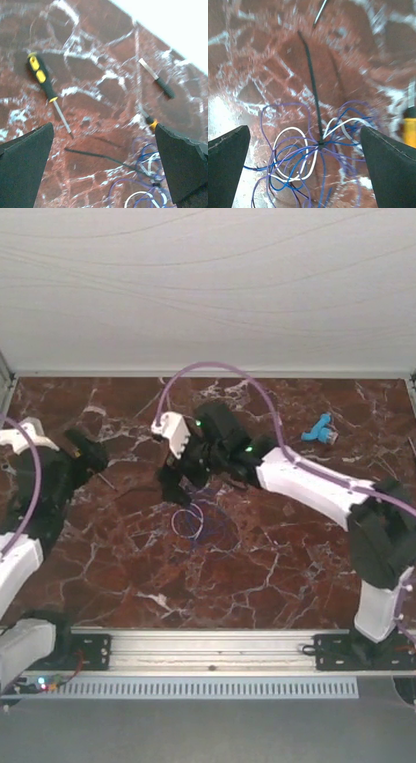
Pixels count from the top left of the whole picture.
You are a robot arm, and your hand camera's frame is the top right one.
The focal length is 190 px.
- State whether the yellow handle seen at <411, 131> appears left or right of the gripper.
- Right, judging by the image.
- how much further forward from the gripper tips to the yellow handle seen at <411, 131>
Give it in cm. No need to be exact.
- 6 centimeters more.
